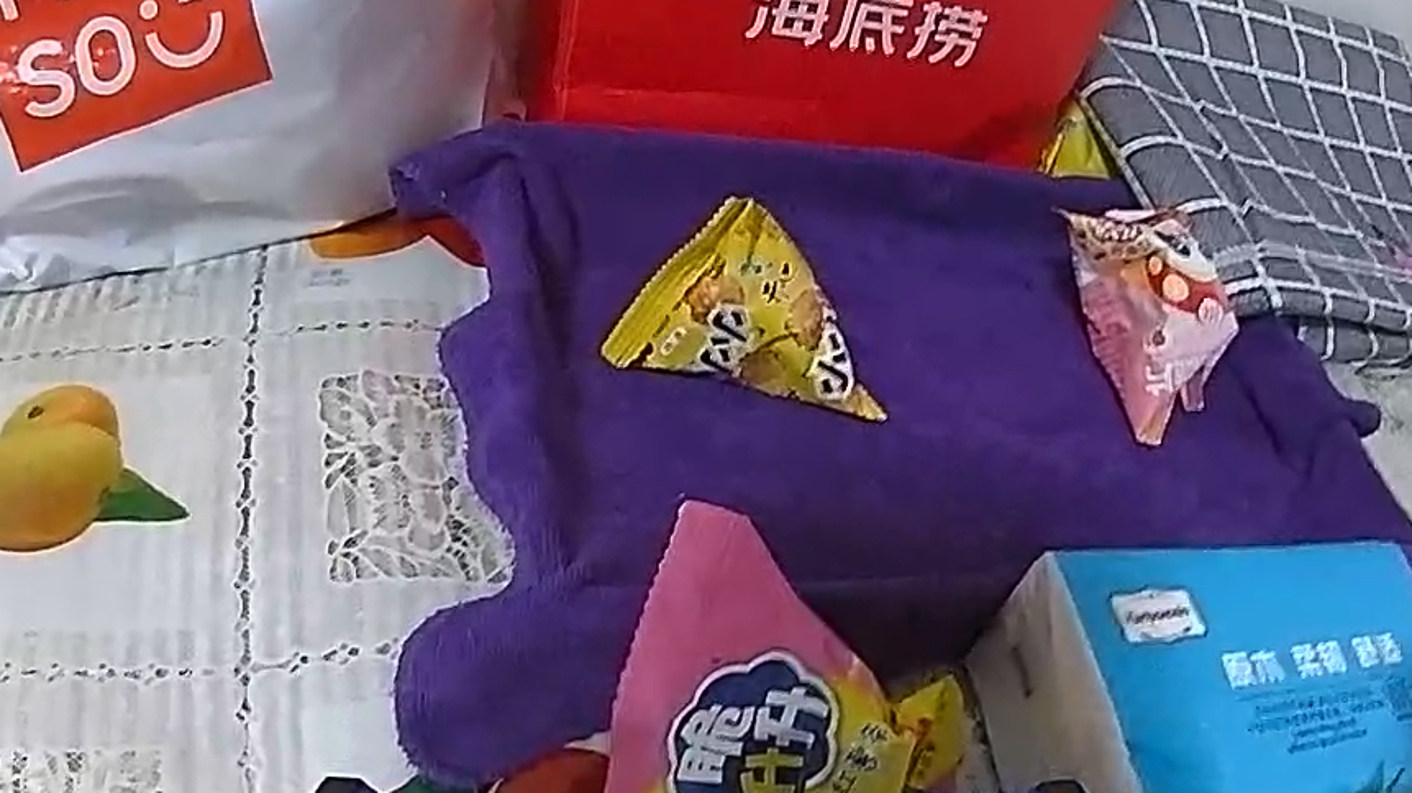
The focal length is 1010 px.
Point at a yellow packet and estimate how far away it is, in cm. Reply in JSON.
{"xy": [745, 328], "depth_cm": 30.2}
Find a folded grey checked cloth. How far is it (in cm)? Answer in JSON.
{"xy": [1294, 148], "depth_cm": 46.3}
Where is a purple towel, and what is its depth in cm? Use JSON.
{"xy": [884, 508], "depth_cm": 31.0}
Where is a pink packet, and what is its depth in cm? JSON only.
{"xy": [1155, 312], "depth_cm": 34.6}
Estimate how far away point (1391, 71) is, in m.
0.503
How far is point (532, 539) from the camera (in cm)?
24.3
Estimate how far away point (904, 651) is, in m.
0.267
